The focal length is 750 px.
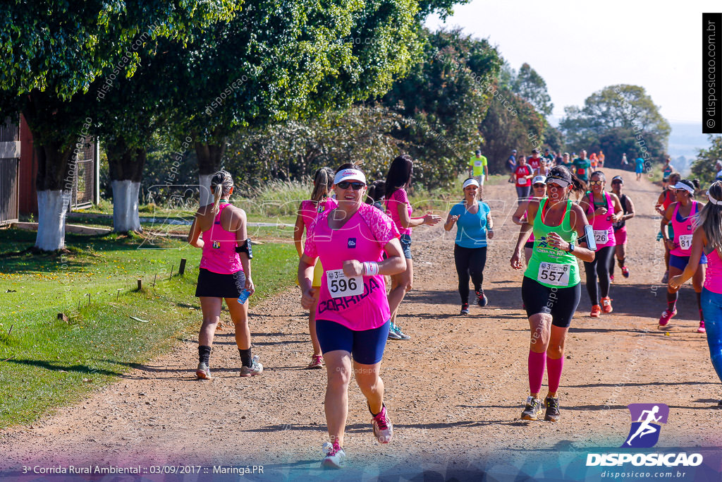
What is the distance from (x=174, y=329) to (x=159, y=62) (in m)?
7.51

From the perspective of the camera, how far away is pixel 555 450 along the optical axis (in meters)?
5.57

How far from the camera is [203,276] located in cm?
760

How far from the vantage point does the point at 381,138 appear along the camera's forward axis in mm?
29641

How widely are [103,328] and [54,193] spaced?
286 inches

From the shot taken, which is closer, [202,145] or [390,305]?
[390,305]

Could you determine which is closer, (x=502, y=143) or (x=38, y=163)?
(x=38, y=163)

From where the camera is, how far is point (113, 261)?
15.5m

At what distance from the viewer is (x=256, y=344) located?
9391 millimetres

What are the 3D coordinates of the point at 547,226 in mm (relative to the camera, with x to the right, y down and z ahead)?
(1620, -129, 6555)

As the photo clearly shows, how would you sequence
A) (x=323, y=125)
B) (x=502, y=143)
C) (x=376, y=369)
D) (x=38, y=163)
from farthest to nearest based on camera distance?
(x=502, y=143) > (x=323, y=125) > (x=38, y=163) > (x=376, y=369)

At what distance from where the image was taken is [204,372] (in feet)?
25.2

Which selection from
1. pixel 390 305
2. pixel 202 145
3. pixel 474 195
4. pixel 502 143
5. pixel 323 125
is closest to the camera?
pixel 390 305

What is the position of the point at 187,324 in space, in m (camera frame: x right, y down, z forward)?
(-2.39, 1.16, 10.41)

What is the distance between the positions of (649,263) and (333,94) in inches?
350

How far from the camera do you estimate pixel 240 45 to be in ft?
52.5

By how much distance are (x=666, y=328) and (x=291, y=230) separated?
14020 mm

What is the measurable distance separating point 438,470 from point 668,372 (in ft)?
12.6

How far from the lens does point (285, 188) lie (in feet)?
86.6

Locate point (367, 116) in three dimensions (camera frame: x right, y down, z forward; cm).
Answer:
(26, -482, 2914)

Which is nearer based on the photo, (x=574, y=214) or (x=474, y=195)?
(x=574, y=214)

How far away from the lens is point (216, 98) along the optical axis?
636 inches

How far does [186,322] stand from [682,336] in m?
6.68
